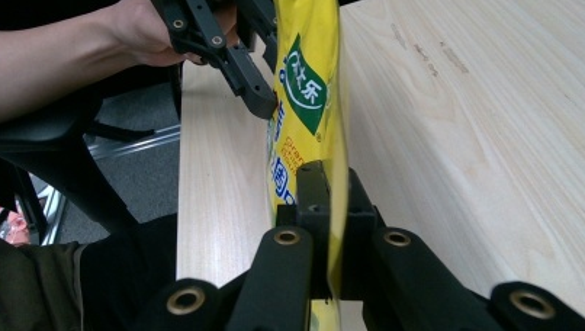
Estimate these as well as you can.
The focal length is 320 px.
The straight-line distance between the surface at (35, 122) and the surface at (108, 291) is 19.8 cm.
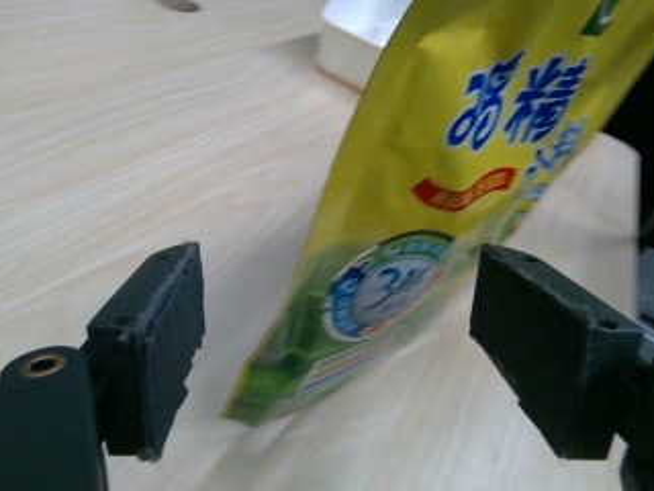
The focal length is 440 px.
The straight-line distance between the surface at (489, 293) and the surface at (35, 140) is 27.5 cm.
